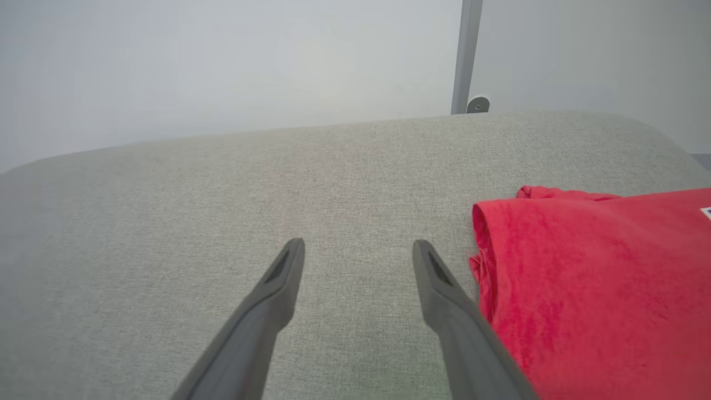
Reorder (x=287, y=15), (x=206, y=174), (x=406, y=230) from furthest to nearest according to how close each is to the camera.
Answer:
(x=287, y=15) > (x=206, y=174) > (x=406, y=230)

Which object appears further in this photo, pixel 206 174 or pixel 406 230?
pixel 206 174

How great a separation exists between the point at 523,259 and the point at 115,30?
2.419 ft

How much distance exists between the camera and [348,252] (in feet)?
0.712

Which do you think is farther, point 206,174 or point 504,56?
point 504,56

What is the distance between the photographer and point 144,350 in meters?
0.191

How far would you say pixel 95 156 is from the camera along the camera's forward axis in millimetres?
452

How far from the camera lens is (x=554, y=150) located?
27.0 centimetres

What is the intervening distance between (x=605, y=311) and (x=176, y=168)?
439 mm

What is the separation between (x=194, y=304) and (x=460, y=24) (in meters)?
0.545

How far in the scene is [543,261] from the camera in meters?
0.156

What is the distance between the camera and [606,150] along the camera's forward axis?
266 millimetres

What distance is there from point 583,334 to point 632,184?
183 millimetres

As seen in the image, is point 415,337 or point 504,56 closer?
point 415,337

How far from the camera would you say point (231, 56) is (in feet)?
1.671

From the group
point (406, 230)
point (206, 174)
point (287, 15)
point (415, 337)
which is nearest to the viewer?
point (415, 337)

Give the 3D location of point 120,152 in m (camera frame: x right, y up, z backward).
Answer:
(-0.386, 0.109, -0.438)

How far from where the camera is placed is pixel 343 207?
251mm

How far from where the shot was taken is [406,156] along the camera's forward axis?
29.1cm

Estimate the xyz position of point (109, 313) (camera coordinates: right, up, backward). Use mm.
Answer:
(-201, -77, -215)

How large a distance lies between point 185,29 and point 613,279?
0.674m

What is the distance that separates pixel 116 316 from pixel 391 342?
0.218 metres

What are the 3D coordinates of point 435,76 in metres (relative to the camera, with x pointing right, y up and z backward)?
(0.148, 0.266, -0.509)
